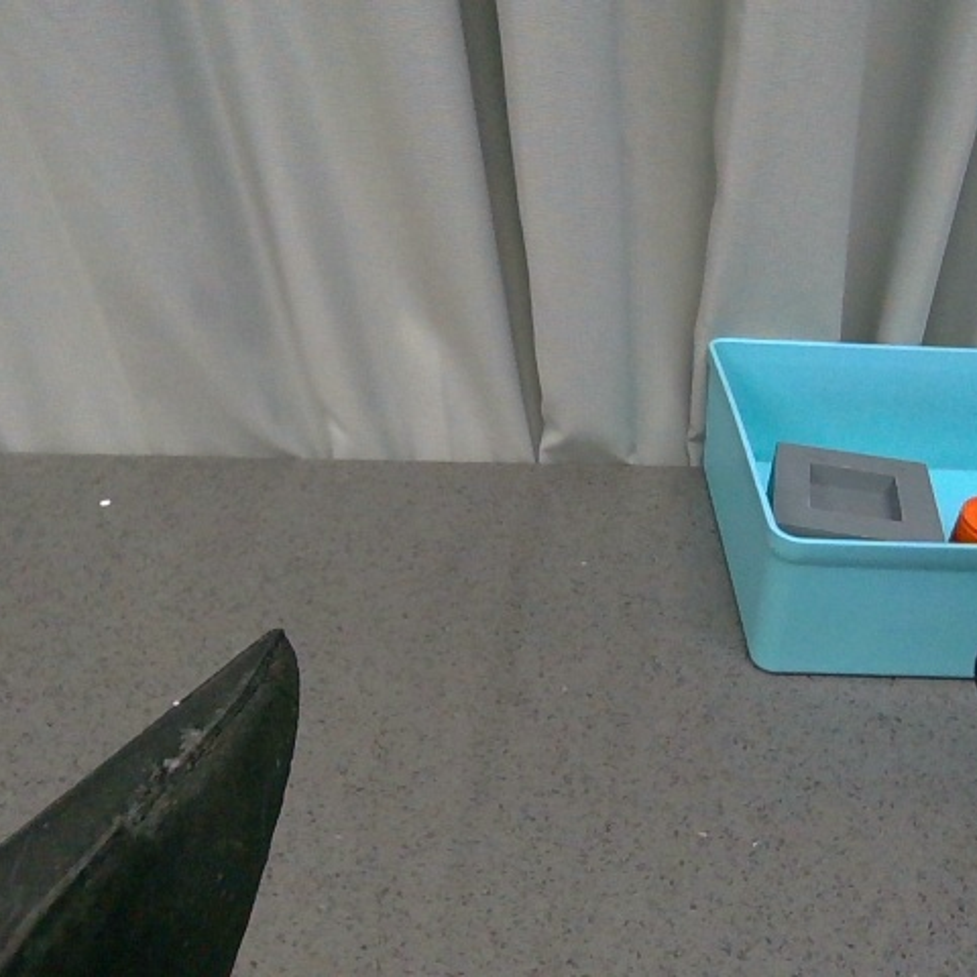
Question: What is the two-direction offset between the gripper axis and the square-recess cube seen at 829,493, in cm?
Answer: 15.7 cm right; 17.2 cm down

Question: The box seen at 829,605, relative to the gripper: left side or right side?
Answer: Right

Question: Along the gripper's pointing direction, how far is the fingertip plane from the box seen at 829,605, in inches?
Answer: Roughly 10.2 in

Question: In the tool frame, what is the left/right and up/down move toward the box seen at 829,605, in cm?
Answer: 13.6 cm right; 19.2 cm down

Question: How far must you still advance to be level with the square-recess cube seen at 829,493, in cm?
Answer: Roughly 34.2 cm

